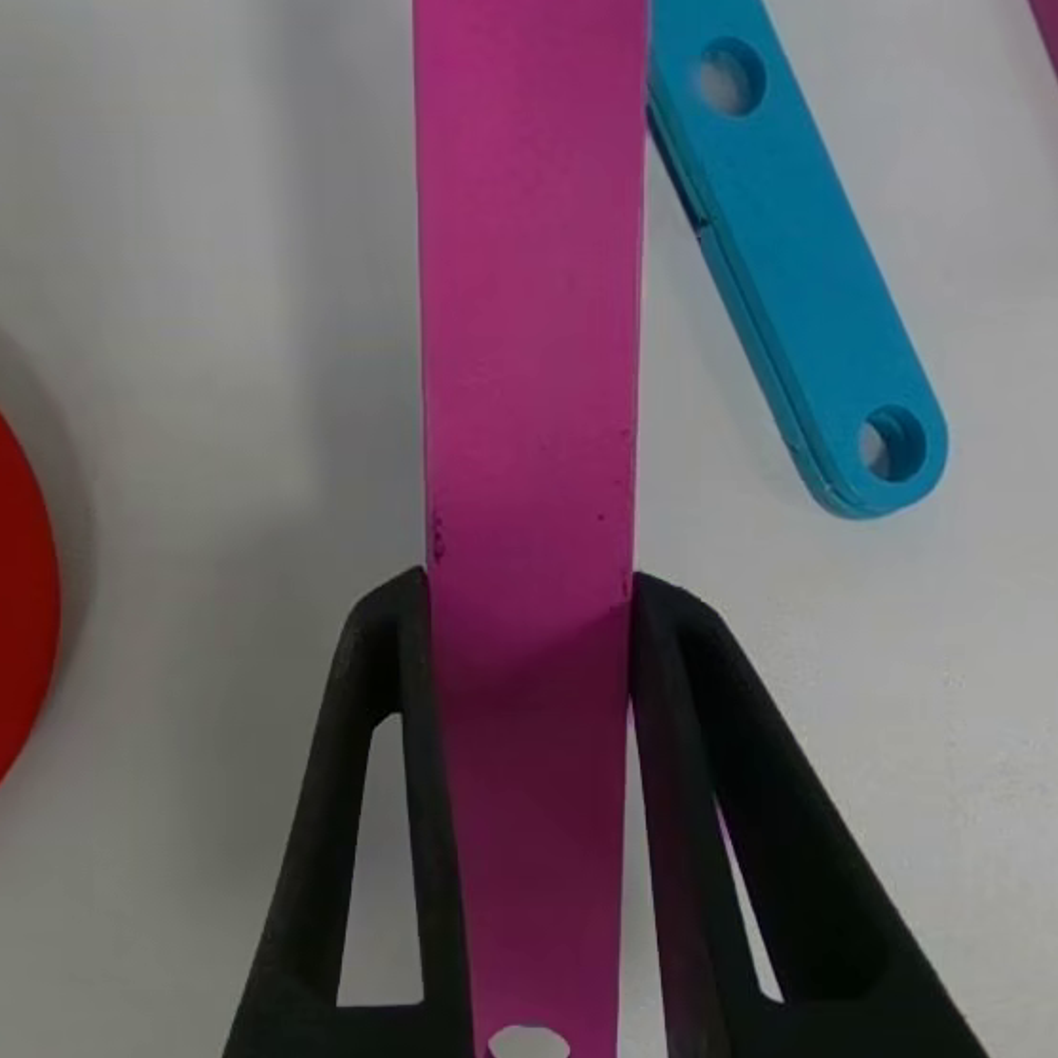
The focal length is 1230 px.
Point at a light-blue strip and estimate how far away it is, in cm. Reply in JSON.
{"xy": [791, 278], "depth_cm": 15.2}
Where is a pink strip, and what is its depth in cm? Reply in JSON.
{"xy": [527, 337], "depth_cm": 10.7}
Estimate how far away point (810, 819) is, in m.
0.095
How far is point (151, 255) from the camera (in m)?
0.140
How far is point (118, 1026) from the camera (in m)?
0.139
